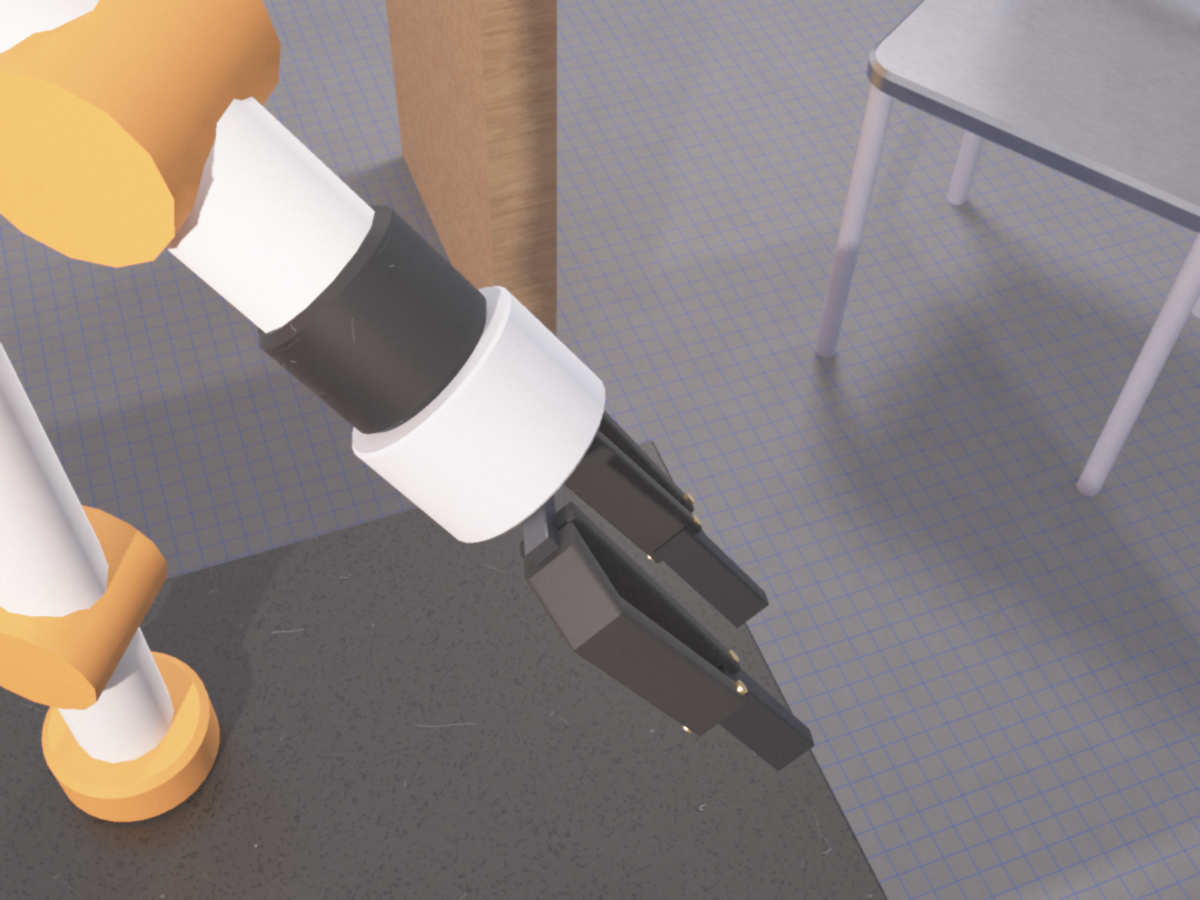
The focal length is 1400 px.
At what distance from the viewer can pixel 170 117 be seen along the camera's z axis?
13.87 inches

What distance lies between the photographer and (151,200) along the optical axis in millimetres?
358

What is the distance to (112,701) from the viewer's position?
645 millimetres

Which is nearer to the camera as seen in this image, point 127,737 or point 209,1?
point 209,1

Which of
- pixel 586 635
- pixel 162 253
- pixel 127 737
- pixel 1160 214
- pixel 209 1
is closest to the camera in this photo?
pixel 209 1

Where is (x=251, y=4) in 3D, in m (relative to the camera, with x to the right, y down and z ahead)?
(-0.095, -0.121, 0.382)

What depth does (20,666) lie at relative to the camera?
1.957 ft

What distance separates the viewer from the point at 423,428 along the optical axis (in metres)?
0.401

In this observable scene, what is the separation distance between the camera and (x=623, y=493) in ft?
1.638

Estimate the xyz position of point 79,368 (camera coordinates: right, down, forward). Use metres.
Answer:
(-0.678, -0.106, 1.828)

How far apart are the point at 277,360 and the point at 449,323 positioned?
51 millimetres

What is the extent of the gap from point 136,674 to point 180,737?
2.42 inches

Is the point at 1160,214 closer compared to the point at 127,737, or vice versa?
the point at 127,737

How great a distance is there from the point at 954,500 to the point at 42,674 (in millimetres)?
1319

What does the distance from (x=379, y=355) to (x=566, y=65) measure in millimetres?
1946

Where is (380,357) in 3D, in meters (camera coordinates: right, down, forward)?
(-0.062, -0.026, 0.395)

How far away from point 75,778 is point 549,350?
40.0 cm

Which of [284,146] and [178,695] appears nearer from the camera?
[284,146]

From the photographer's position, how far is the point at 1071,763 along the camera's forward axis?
59.64 inches

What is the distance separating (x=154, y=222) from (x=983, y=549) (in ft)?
4.767

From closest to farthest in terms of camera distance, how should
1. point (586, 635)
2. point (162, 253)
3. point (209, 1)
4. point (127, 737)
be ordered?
1. point (209, 1)
2. point (586, 635)
3. point (127, 737)
4. point (162, 253)

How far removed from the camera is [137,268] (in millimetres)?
1944

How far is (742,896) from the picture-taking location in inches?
27.11
